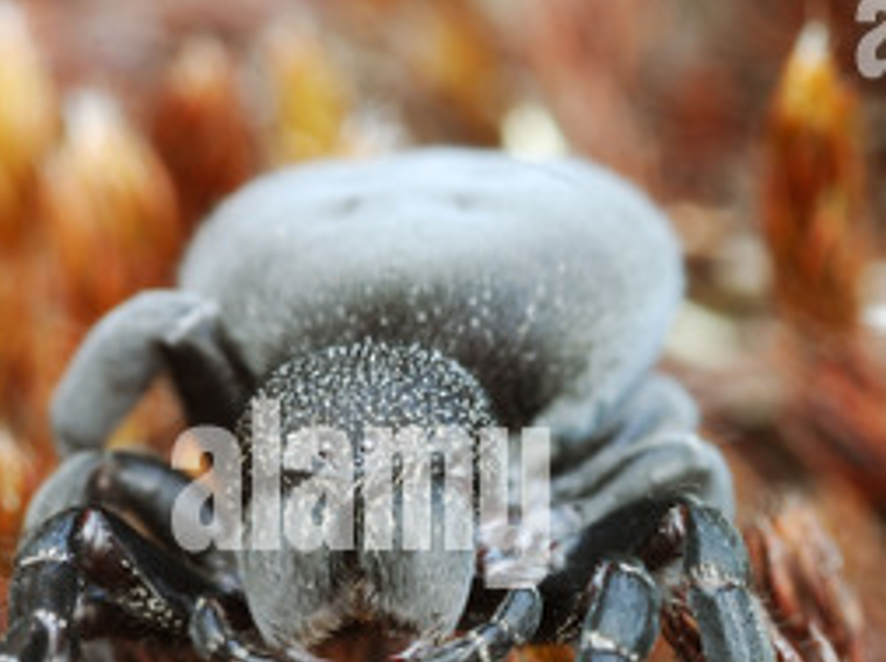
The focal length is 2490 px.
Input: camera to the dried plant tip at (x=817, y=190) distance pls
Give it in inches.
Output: 2 inches
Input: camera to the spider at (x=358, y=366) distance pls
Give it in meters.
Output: 0.04 meters
